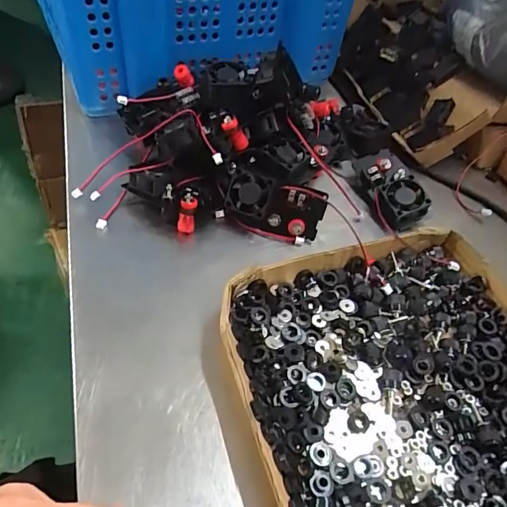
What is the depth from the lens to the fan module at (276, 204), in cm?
41.8
